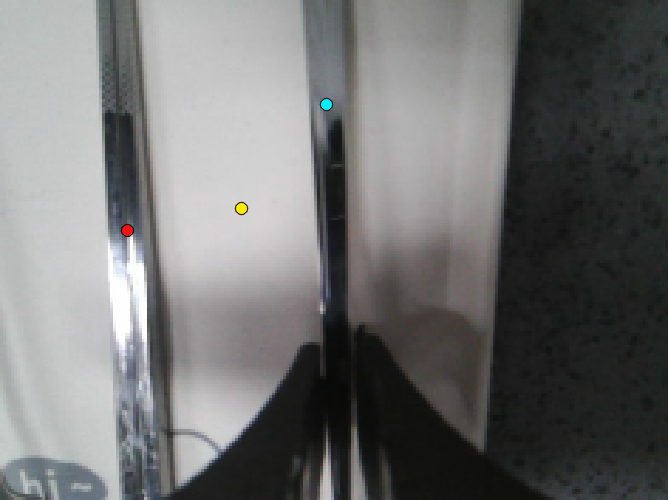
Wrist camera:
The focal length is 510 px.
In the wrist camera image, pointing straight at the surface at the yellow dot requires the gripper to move up.
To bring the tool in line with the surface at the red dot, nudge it left.
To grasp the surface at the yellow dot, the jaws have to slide left.
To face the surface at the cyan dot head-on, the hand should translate 0 centimetres to the left and 6 centimetres up.
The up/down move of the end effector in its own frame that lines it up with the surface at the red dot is 3 centimetres up.
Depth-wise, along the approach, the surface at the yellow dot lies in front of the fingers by 2 centimetres.
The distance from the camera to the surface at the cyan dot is 12 centimetres.
